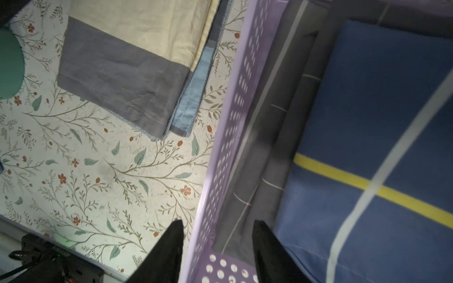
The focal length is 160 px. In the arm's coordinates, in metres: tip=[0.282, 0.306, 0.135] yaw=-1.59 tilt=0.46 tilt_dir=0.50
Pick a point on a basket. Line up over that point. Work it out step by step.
Basket: pixel (208, 266)
Going straight down, the gripper lands at: (239, 182)
Offset right in the image ~ -0.036 m
Offset up in the image ~ -0.102 m
Image right, in the arm's axes = (cos(yaw), sin(yaw)) = (cos(-1.59), sin(-1.59)) = (-0.019, -1.000)
Image up, in the arm's axes = (-sin(yaw), cos(yaw)) = (1.000, -0.019)
Move = offset right * image right + offset up * image up = -0.036 * (-0.019, -1.000) + (-0.102) * (1.000, -0.019) = (-0.101, 0.038) m
New position = tip + move = (0.282, 0.306) + (-0.101, 0.038) = (0.181, 0.344) m
Distance to move = sqrt((-0.101)**2 + 0.038**2) = 0.108 m
Lined up already (within 0.02 m)? 0.108 >= 0.02, so no
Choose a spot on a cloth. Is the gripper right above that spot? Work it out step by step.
Cloth: pixel (387, 69)
Going straight down, the gripper lands at: (239, 182)
Offset right in the image ~ 0.112 m
Offset up in the image ~ 0.097 m
Image right, in the arm's axes = (cos(yaw), sin(yaw)) = (cos(-1.59), sin(-1.59)) = (-0.019, -1.000)
Image up, in the arm's axes = (-sin(yaw), cos(yaw)) = (1.000, -0.019)
Move = offset right * image right + offset up * image up = 0.112 * (-0.019, -1.000) + 0.097 * (1.000, -0.019) = (0.095, -0.114) m
New position = tip + move = (0.282, 0.306) + (0.095, -0.114) = (0.377, 0.192) m
Distance to move = sqrt(0.095**2 + (-0.114)**2) = 0.148 m
Lined up (within 0.02 m)? 0.148 >= 0.02, so no
